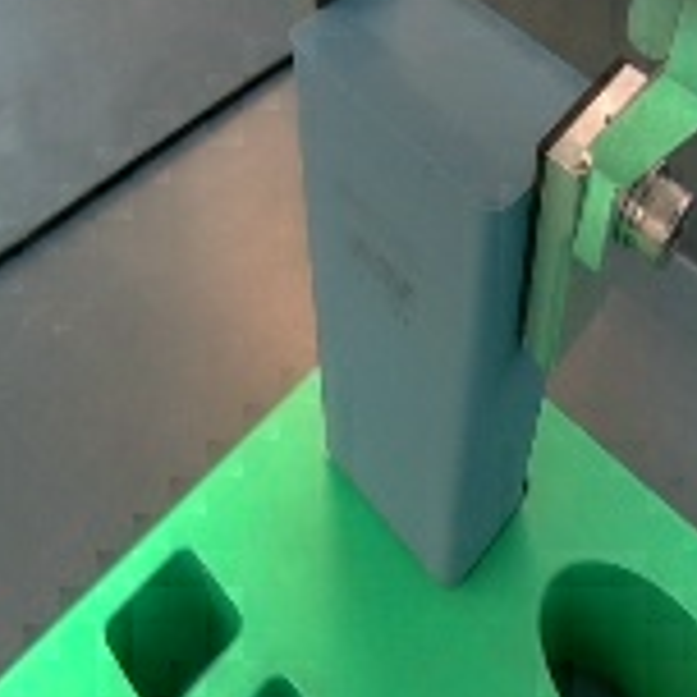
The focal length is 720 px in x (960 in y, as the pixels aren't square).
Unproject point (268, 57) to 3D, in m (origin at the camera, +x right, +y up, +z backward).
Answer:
(-0.044, 0.121, -0.405)

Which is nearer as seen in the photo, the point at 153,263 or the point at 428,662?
the point at 428,662

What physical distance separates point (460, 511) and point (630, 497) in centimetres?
6.3

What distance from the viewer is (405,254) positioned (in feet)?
0.43

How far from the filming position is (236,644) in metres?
0.18

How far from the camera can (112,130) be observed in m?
0.36

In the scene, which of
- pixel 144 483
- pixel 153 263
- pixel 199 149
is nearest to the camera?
pixel 144 483

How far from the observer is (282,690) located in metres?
0.18

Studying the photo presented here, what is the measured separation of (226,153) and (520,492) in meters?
0.23

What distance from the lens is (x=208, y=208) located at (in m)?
0.35

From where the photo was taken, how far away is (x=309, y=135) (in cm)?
13.9

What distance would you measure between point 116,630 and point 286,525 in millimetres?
48

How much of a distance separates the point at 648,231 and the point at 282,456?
131 mm

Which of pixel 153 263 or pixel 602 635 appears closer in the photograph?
pixel 602 635

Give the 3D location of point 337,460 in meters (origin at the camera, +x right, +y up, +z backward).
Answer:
(-0.003, -0.024, -0.205)

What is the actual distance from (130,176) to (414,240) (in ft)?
0.89

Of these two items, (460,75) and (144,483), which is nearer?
(460,75)

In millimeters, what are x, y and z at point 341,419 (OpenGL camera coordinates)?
(-1, -14, -189)

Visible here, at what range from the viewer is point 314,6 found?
0.13 meters

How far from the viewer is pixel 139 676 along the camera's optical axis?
7.97 inches

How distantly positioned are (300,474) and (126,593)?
0.170 ft

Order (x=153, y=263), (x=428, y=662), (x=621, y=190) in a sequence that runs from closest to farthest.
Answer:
(x=621, y=190) → (x=428, y=662) → (x=153, y=263)

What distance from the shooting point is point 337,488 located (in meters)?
0.20
